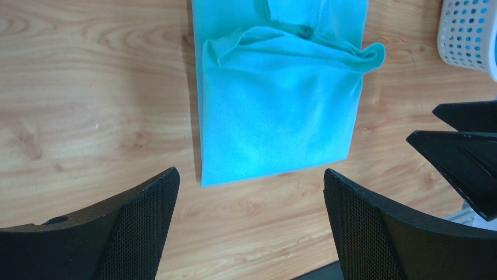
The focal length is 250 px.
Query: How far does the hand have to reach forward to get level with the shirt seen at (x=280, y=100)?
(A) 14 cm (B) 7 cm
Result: (A)
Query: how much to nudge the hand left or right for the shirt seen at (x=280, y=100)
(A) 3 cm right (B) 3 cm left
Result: (A)
